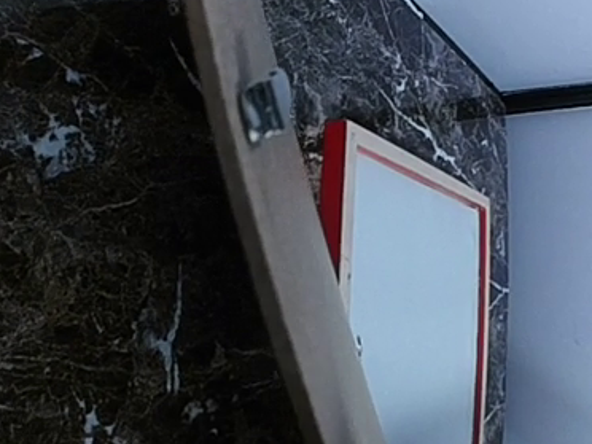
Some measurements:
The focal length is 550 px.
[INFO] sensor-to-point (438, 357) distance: 554 mm
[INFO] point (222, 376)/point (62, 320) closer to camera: point (62, 320)
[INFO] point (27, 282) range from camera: 222 mm
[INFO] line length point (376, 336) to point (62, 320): 282 mm
